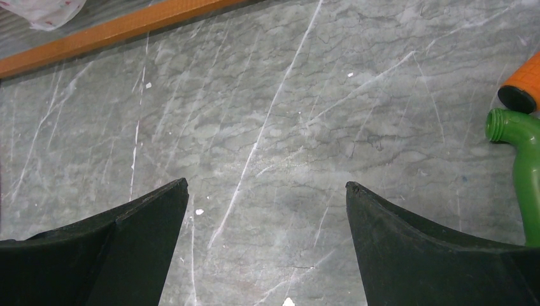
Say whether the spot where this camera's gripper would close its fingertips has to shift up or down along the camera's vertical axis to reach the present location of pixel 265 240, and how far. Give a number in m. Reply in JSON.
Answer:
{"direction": "down", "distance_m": 0.052}

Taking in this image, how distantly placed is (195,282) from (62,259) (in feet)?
0.65

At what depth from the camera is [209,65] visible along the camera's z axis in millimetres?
260

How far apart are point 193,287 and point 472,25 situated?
0.30m

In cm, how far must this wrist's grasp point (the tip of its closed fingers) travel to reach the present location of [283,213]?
7.7

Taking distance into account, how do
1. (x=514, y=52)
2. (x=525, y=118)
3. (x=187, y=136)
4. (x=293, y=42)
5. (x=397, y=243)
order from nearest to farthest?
1. (x=397, y=243)
2. (x=525, y=118)
3. (x=514, y=52)
4. (x=293, y=42)
5. (x=187, y=136)

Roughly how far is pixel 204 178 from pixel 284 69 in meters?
0.12

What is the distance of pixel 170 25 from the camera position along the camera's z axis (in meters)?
0.28

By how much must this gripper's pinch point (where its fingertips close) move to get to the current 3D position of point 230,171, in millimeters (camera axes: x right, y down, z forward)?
(-33, -1, 91)

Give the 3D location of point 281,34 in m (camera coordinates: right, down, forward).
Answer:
(0.006, -0.100, 0.237)

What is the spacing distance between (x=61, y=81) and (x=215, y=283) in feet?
1.01

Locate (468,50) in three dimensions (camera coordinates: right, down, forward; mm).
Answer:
(132, -68, 185)

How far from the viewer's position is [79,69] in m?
0.33

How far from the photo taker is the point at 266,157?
22.9 centimetres

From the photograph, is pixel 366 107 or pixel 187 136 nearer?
pixel 366 107

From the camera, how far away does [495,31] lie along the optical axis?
0.18 meters

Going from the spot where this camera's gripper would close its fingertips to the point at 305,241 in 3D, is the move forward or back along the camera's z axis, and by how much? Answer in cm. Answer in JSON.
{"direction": "forward", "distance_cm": 6.2}

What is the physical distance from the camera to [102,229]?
81mm

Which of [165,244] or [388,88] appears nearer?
[165,244]

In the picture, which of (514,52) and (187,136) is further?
(187,136)

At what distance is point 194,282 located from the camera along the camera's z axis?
241mm

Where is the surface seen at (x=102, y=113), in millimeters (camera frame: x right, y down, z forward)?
(-192, -42, 305)

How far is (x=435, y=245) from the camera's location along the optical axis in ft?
0.21

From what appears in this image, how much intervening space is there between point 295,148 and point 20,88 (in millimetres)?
392

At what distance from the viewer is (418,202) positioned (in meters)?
0.19

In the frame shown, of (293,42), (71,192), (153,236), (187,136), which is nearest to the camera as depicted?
(153,236)

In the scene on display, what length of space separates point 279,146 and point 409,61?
115 millimetres
